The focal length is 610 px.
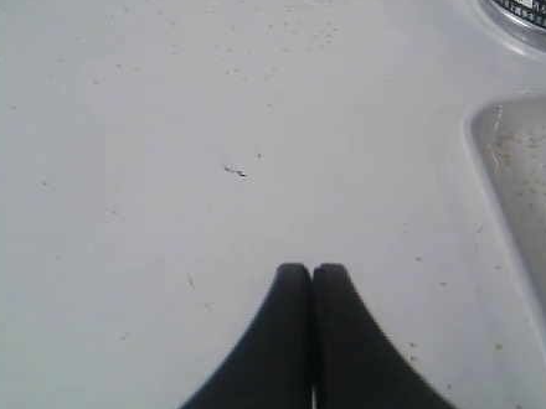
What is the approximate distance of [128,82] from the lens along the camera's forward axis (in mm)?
389

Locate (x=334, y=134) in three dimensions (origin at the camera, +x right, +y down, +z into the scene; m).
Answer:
(0.034, -0.038, 0.332)

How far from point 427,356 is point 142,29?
305 millimetres

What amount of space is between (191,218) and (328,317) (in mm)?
214

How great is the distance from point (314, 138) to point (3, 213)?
0.17 meters

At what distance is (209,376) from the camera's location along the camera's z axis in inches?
9.76

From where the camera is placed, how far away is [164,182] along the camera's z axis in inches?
12.74

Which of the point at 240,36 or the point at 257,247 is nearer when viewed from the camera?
the point at 257,247

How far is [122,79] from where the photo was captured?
39.2 centimetres

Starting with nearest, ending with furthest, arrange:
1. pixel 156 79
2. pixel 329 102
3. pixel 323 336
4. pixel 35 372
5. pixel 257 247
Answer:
pixel 323 336, pixel 35 372, pixel 257 247, pixel 329 102, pixel 156 79

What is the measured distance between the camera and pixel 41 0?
0.47 m

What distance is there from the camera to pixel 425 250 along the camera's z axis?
27.2cm

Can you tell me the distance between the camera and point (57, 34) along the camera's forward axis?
43.9 cm

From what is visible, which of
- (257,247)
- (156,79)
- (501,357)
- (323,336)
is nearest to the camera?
(323,336)

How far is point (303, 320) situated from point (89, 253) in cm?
22.3

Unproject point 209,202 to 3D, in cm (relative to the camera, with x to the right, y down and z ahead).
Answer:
(-3.2, -0.1, 30.9)

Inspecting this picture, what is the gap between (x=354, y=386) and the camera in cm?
7.8

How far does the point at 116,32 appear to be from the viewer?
430 millimetres

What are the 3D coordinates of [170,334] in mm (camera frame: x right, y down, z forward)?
(-42, 53, 262)

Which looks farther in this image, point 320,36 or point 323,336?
point 320,36

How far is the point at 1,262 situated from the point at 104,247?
49 millimetres

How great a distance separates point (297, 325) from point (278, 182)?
0.22 metres

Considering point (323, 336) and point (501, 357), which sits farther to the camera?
point (501, 357)
